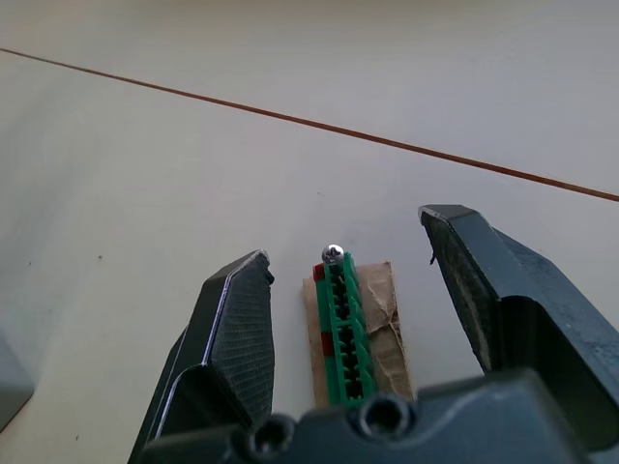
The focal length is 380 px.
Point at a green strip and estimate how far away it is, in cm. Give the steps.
Position in the image: (345, 330)
Edge pixels: (320, 327), (364, 322)
Size in the image = √((364 − 320)² + (327 − 322)²) = 44 px
Real size ≈ 1.2 cm
Distance from the camera = focal length × real size / size in the image = 380 × 1.2 / 44 = 10.4 cm
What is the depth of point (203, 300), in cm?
7.7
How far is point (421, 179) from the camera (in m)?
0.132
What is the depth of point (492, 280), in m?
0.063
